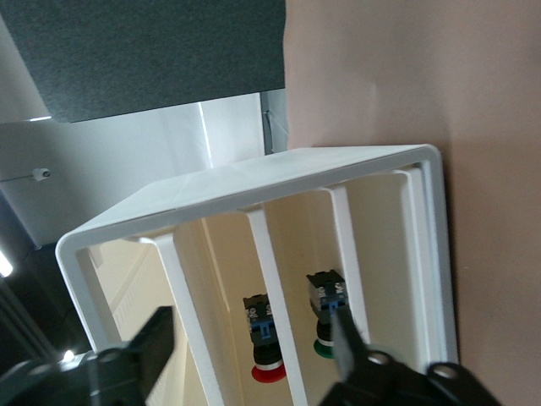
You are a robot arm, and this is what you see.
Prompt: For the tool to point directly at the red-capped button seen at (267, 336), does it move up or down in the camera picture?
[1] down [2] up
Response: [1] down

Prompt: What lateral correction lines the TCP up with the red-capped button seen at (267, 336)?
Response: right by 0.005 m

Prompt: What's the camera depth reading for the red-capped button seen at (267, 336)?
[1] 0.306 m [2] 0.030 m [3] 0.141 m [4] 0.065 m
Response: [1] 0.306 m

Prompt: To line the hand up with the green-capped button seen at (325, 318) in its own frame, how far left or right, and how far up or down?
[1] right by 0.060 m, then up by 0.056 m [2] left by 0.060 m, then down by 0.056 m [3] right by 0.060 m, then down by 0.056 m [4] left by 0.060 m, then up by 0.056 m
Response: [3] right by 0.060 m, then down by 0.056 m

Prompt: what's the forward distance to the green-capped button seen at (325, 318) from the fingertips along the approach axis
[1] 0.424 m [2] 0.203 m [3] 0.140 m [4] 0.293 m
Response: [3] 0.140 m

